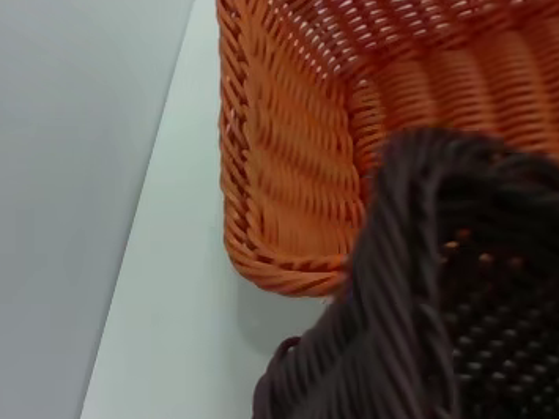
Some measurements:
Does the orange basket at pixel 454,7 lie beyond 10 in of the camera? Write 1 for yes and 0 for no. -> 1
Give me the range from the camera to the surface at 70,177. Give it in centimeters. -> 48.4 cm
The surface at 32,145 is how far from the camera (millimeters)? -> 457 mm
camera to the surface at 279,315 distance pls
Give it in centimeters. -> 45.4 cm
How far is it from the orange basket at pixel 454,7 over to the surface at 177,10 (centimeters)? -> 19.4 cm
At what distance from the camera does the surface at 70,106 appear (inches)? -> 19.2 in
